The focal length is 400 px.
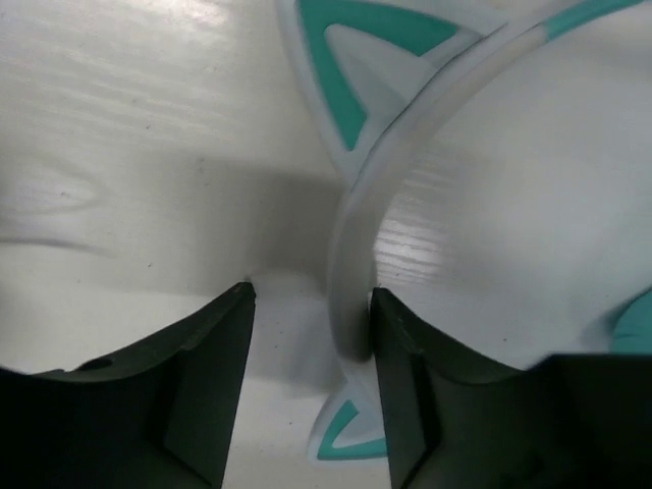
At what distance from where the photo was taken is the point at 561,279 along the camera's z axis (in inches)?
6.45

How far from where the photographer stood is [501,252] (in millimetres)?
155

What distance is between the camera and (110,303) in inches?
5.92

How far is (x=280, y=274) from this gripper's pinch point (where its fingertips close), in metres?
0.013

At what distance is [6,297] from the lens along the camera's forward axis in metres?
0.145

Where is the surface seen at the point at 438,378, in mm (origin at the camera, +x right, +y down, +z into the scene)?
(19, 22, 66)

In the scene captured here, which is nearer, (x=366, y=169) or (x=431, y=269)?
(x=366, y=169)

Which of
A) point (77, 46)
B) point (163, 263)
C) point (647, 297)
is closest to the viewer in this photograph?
point (77, 46)

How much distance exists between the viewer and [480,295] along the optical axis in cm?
16.4

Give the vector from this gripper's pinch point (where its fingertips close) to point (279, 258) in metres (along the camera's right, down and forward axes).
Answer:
(-0.011, -0.013, -0.002)

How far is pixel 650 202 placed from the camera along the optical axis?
0.150 meters

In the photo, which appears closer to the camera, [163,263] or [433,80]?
[433,80]

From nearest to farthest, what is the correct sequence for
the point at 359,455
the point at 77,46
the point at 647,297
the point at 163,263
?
the point at 77,46 < the point at 163,263 < the point at 647,297 < the point at 359,455

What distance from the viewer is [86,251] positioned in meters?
0.140

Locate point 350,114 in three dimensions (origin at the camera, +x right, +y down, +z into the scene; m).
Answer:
(0.008, -0.042, 0.126)

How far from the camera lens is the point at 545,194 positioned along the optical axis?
145mm

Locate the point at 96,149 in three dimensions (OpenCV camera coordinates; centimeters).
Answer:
(-7.2, -3.1, 12.4)

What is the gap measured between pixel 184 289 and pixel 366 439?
0.115 metres

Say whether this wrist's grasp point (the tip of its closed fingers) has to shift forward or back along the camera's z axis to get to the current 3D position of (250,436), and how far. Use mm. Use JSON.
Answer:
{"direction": "forward", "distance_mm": 43}

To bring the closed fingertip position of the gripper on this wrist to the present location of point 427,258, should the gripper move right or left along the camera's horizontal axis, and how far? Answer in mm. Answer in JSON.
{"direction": "right", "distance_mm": 45}

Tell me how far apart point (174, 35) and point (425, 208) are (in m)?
0.096

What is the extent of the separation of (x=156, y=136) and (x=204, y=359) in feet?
0.241

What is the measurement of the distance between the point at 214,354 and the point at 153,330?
0.075 metres

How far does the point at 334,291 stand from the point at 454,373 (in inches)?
3.37

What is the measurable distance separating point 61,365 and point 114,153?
96 mm

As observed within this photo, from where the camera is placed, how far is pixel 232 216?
0.138 metres
